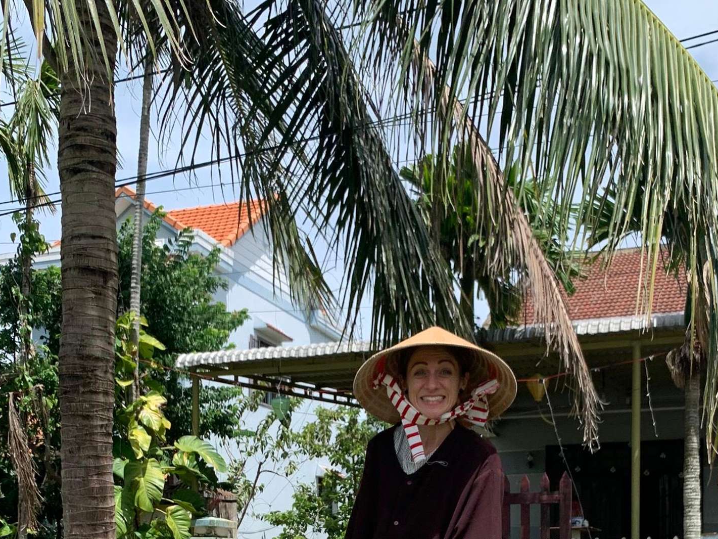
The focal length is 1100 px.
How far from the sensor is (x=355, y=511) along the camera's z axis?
3741mm

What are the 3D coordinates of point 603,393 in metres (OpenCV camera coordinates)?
(3.15, 1.60, 14.15)

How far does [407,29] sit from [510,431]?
11.8 metres

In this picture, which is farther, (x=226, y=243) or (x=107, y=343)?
(x=226, y=243)

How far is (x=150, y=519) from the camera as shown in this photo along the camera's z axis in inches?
443

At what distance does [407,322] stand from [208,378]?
21.6ft

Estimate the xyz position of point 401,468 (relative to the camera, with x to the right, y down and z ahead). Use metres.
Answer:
(0.14, 0.66, 3.68)

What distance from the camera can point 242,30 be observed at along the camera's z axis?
6287 millimetres

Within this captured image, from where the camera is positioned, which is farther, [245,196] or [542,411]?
[542,411]

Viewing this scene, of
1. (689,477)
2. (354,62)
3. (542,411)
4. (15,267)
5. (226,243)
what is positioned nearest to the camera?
(354,62)

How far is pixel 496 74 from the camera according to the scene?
4.25 meters

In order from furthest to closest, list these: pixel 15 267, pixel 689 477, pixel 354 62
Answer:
pixel 15 267
pixel 689 477
pixel 354 62

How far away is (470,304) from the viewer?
12.2 m

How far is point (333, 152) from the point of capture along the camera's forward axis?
21.3ft

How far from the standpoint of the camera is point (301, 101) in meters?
6.34

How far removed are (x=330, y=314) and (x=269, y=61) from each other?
1.56m

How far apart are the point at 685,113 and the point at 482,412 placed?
1.39 m

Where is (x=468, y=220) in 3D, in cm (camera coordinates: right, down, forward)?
(124, -56, 1246)

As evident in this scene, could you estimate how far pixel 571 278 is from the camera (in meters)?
13.0

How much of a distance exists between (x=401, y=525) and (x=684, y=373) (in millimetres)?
6686

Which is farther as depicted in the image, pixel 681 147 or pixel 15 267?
pixel 15 267

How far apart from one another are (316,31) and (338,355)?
17.7 ft

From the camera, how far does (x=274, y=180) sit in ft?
21.6
